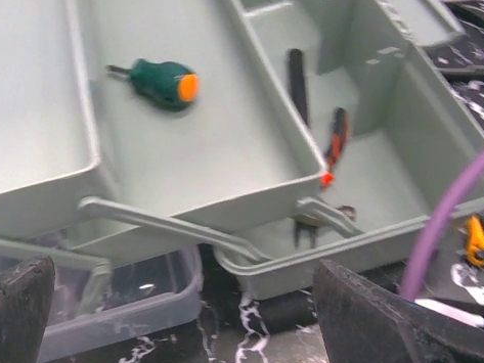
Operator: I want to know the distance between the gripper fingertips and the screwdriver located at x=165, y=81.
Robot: About 237 millimeters.
